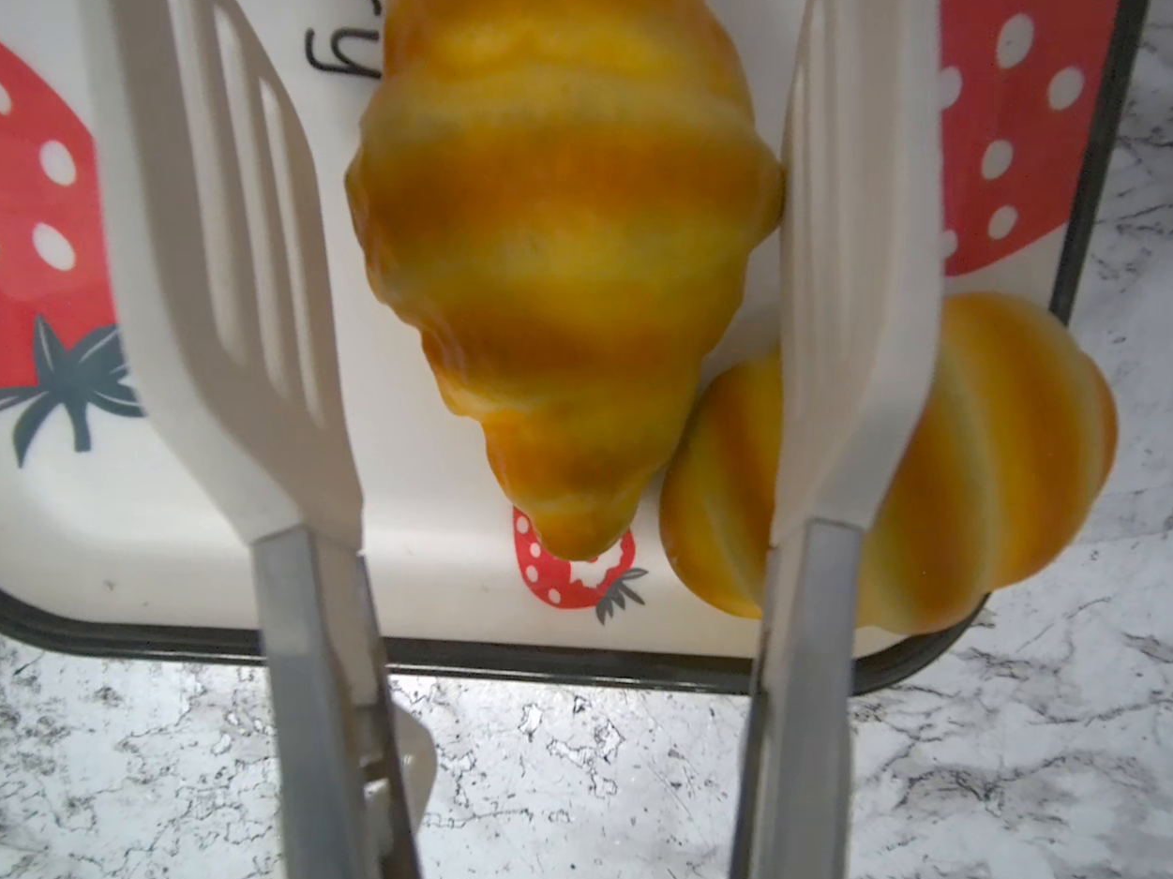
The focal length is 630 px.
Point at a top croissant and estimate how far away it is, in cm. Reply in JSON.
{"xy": [564, 174], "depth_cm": 9.8}
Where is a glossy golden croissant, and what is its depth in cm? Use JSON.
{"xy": [1015, 440], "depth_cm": 10.8}
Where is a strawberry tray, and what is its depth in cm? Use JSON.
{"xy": [39, 502], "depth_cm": 15.4}
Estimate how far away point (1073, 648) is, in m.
0.181
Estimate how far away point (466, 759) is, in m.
0.182
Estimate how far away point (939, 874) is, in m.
0.199
